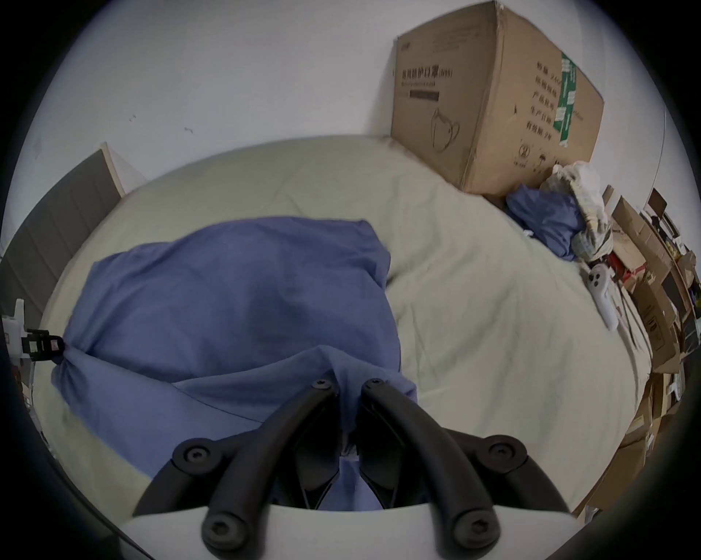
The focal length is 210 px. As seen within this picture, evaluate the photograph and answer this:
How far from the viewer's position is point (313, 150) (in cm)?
57.0

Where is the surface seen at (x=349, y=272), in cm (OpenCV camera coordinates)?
(-0.1, -0.8, 20.1)

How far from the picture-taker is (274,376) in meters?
0.123

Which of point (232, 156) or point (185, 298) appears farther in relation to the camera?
point (232, 156)

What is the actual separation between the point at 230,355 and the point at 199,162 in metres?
0.965

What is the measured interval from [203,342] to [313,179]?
0.370m

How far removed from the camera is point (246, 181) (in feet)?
1.361

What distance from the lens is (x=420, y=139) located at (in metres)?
0.541

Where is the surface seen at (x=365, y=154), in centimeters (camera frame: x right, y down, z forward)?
(4.3, -37.4, 53.8)

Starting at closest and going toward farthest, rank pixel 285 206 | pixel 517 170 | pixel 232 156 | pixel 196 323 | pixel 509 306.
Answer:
pixel 196 323 → pixel 509 306 → pixel 285 206 → pixel 517 170 → pixel 232 156

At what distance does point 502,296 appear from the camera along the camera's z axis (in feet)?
0.683

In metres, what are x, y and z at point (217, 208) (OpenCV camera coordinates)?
(-0.261, -0.142, 0.336)

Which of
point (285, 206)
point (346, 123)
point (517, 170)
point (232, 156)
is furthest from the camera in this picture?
point (346, 123)

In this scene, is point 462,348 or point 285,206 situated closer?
point 462,348

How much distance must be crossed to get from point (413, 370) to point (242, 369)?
0.139 metres

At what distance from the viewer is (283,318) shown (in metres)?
0.165

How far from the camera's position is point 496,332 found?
178mm

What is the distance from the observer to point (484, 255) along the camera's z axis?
0.832ft

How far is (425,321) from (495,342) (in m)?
0.081

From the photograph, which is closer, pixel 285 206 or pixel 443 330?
pixel 443 330

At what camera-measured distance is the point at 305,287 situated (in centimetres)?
18.3

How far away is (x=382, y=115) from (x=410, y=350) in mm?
973

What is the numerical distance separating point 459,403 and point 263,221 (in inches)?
11.14
